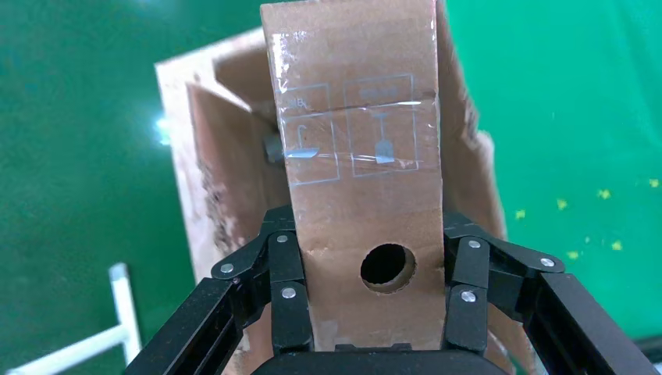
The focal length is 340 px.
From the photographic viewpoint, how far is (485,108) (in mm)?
509

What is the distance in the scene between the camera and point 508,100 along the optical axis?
504mm

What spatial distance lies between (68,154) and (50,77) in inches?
5.62

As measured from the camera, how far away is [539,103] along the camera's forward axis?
19.63 inches

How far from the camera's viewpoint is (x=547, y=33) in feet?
1.622

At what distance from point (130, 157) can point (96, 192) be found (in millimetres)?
94

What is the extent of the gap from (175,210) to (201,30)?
1.016 feet

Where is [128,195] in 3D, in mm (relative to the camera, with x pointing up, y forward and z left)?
(-7, 599, 361)

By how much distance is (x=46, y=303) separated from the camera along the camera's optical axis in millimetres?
628

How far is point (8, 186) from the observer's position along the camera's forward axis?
0.628 m

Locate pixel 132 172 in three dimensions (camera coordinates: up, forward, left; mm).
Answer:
(34, 596, 352)

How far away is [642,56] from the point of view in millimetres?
478

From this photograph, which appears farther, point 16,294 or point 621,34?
point 16,294

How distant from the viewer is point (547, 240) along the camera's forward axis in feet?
1.650

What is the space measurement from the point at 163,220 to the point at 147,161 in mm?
107

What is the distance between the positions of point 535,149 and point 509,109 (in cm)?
7.0

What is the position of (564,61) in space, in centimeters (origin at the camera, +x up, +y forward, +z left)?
(19.1, 49.2, -34.0)

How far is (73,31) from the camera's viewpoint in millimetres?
603

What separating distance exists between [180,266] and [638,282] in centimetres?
71.8
